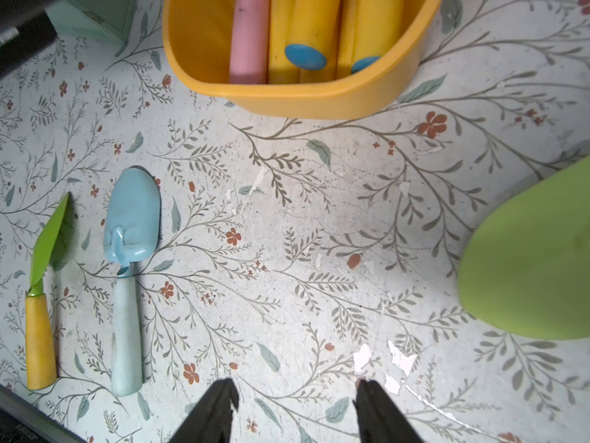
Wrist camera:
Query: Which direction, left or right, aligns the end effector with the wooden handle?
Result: left
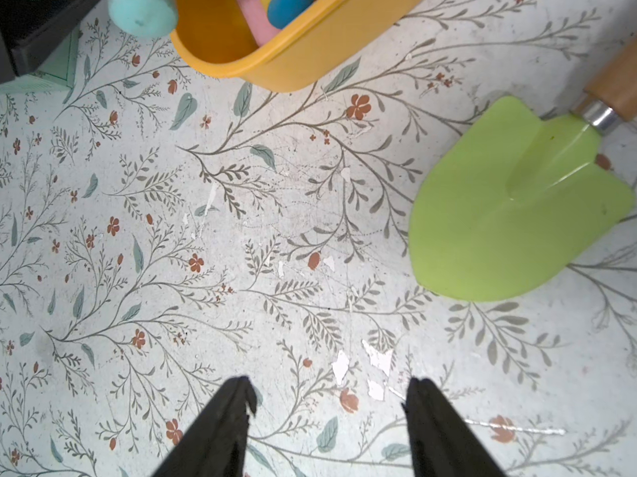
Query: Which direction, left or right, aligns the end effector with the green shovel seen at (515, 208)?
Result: right
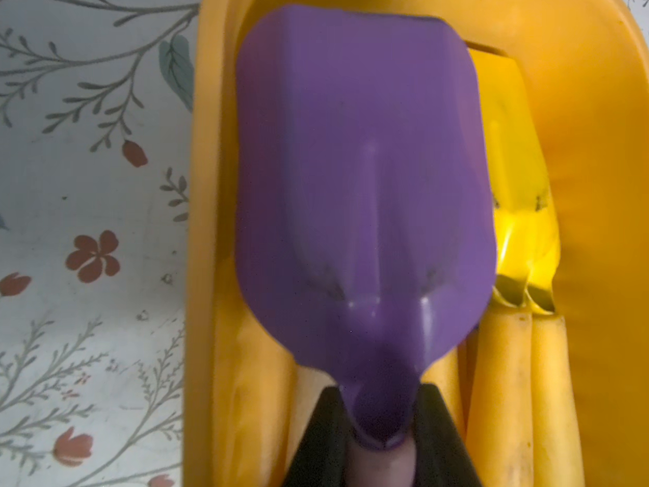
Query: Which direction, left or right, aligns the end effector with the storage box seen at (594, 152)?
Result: right
